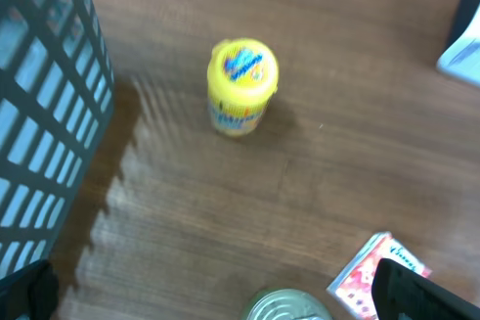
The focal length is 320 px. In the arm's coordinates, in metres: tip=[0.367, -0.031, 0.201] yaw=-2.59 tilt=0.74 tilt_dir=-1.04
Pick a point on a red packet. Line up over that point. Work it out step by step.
Red packet: at (350, 287)
Where the gripper would land: (210, 262)
Offset right in the image ≈ 0.119 m
Offset up in the image ≈ -0.020 m
Image right, in the arm's axes = (cos(yaw), sin(yaw)) = (cos(-2.59), sin(-2.59)) = (-0.852, -0.524)
Image up, in the arm's axes = (-sin(yaw), cos(yaw)) = (0.524, -0.852)
Move = offset right * image right + offset up * image up = 0.119 * (-0.852, -0.524) + (-0.020) * (0.524, -0.852) = (-0.112, -0.045) m
Target = tip + move = (0.367, -0.031) + (-0.112, -0.045) = (0.255, -0.076) m
Distance to move = sqrt((-0.112)^2 + (-0.045)^2) = 0.121 m
Lined up before the move (within 0.02 m)? 0.121 >= 0.02, so no
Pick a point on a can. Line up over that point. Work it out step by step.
Can: at (241, 72)
Where the gripper would land: (210, 262)
Offset right in the image ≈ 0.023 m
Offset up in the image ≈ 0.142 m
Image right, in the arm's axes = (cos(yaw), sin(yaw)) = (cos(-2.59), sin(-2.59)) = (-0.852, -0.524)
Image up, in the arm's axes = (-sin(yaw), cos(yaw)) = (0.524, -0.852)
Move = offset right * image right + offset up * image up = 0.023 * (-0.852, -0.524) + 0.142 * (0.524, -0.852) = (0.055, -0.133) m
Target = tip + move = (0.367, -0.031) + (0.055, -0.133) = (0.422, -0.164) m
Distance to move = sqrt(0.055^2 + (-0.133)^2) = 0.144 m
Lined up before the move (within 0.02 m)? 0.144 >= 0.02, so no
